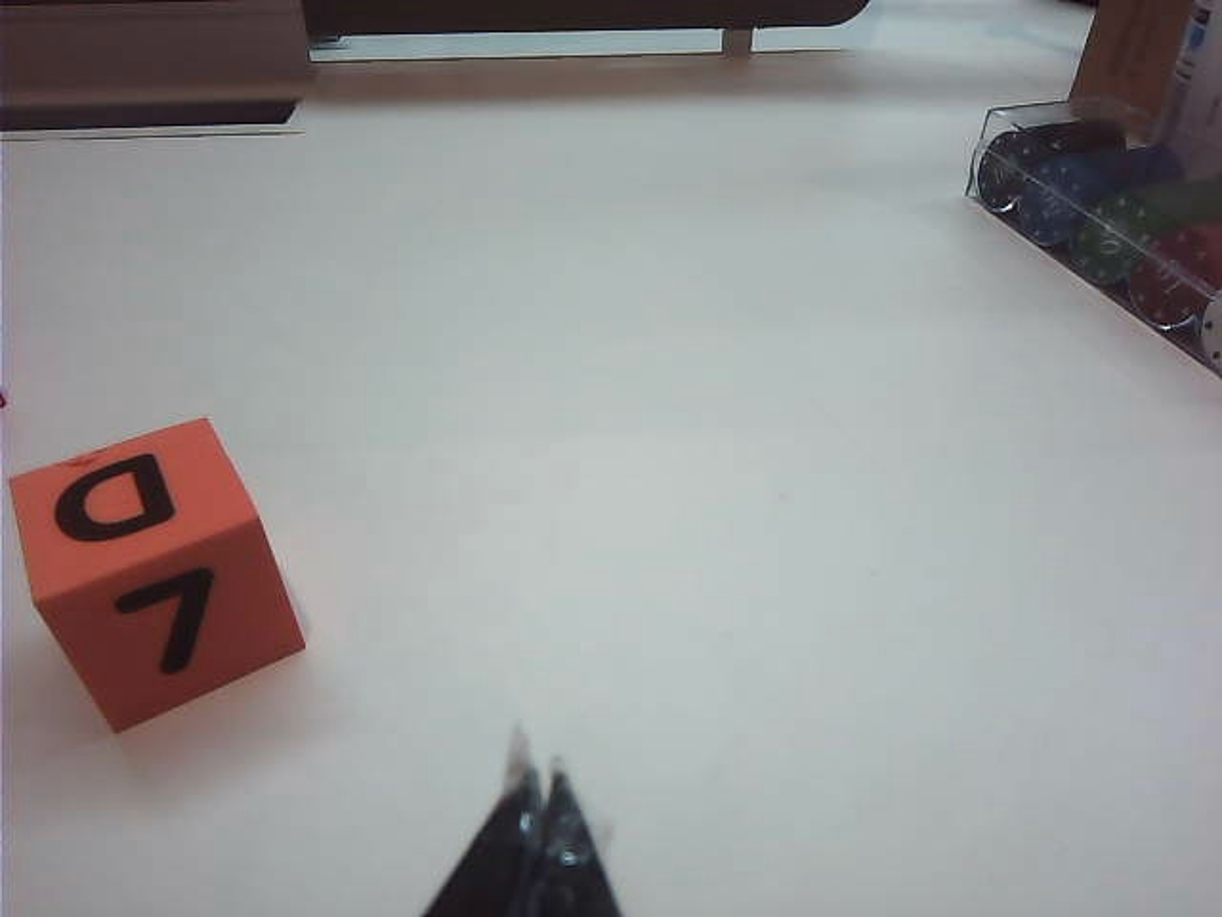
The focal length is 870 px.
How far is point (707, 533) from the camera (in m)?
0.280
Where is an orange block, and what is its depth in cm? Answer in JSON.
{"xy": [159, 566], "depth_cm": 20.6}
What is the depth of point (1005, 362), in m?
0.358
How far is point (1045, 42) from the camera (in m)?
0.715
